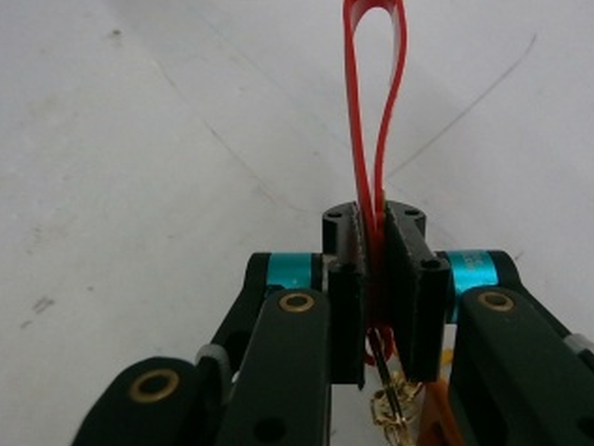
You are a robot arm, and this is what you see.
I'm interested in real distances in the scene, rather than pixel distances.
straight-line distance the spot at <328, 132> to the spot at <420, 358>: 0.112 meters
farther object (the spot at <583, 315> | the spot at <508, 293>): The spot at <583, 315>
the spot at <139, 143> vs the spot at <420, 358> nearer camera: The spot at <420, 358>
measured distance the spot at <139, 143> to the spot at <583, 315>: 0.190 meters
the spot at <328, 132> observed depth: 0.172 meters
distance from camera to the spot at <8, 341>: 0.169 meters
